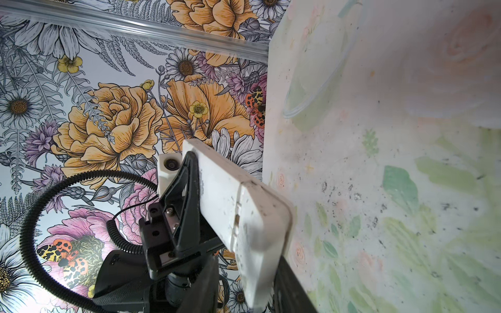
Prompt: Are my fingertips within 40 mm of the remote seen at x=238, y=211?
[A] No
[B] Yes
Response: B

